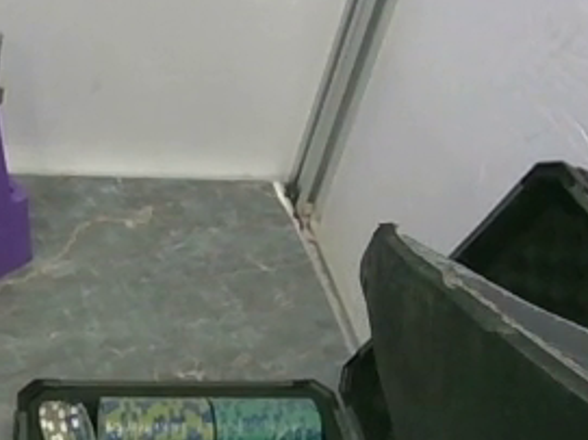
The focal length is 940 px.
Prompt: I'm trying to tell which is farther from the camera, the spot at 526,261 or the spot at 7,280.
(A) the spot at 7,280
(B) the spot at 526,261
Response: (A) the spot at 7,280

Prompt: From the camera's point of view, is the spot at 5,274 more than 10 inches away?
(A) No
(B) Yes
Response: (B) Yes

Prompt: Seen from the camera, which is farther off, the spot at 159,170 or the spot at 426,152?
(A) the spot at 159,170
(B) the spot at 426,152
Response: (A) the spot at 159,170

Prompt: Who's closer to the camera, the spot at 471,105 or the spot at 218,224?
(A) the spot at 471,105
(B) the spot at 218,224
Response: (A) the spot at 471,105

Prompt: Kindly provide the distance between the spot at 5,274 and the spot at 159,170.
(A) 13.2 inches
(B) 5.2 inches
(C) 8.3 inches
Response: (C) 8.3 inches

